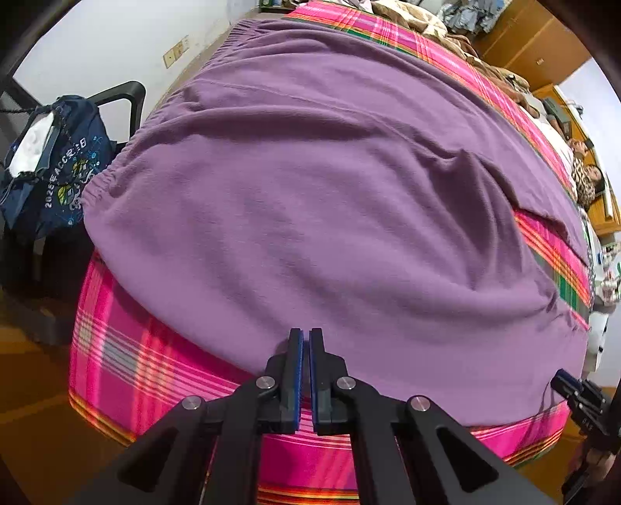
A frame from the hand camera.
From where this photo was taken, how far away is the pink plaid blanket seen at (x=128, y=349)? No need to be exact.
11cm

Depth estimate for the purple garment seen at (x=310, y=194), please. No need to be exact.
13cm

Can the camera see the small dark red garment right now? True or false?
False

